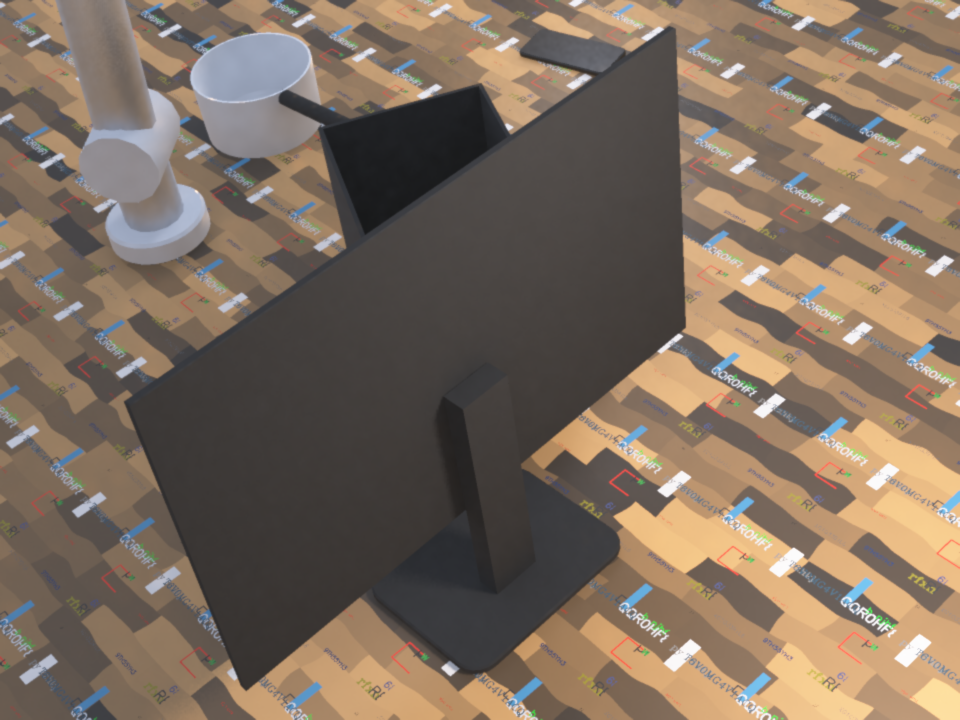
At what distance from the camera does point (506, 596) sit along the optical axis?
59.34 inches

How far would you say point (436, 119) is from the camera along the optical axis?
1.790 metres

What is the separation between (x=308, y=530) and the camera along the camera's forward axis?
128.9 cm

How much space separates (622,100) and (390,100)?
0.886 meters

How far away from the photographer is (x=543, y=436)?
1.487 m

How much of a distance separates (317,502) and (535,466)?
0.409 m

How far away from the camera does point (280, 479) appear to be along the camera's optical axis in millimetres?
1231

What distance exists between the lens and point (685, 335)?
1.753 m

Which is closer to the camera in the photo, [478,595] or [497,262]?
[497,262]

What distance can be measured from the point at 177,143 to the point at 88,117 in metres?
0.171

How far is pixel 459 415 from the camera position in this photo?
133.4 centimetres

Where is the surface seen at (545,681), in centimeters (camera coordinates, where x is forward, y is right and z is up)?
(144.3, 6.2, -30.7)

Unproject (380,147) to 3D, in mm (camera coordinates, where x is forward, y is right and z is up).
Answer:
(1793, -118, 252)

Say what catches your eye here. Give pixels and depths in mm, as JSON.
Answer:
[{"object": "pot", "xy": [257, 78], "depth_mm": 2201}, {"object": "monitor", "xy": [433, 391], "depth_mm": 1325}]

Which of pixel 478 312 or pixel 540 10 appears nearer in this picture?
pixel 478 312

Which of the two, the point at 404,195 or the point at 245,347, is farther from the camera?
the point at 404,195

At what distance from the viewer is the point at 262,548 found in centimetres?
125.6

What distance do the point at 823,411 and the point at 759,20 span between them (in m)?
0.778
